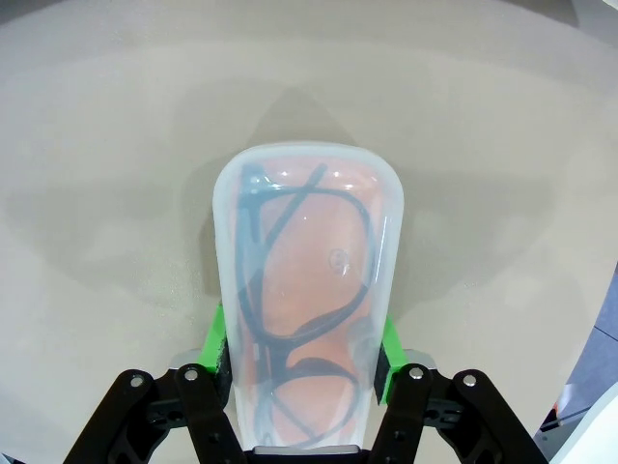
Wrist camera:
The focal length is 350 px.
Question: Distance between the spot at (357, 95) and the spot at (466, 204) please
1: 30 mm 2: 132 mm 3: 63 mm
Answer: 3

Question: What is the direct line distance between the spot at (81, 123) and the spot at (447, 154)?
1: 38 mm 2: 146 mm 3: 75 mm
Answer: 2

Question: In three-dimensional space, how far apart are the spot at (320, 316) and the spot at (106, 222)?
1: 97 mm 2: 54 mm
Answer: 1

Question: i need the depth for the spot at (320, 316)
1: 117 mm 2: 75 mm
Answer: 1

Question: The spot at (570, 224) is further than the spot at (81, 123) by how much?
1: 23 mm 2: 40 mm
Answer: 1

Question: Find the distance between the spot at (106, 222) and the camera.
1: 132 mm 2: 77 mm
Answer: 1

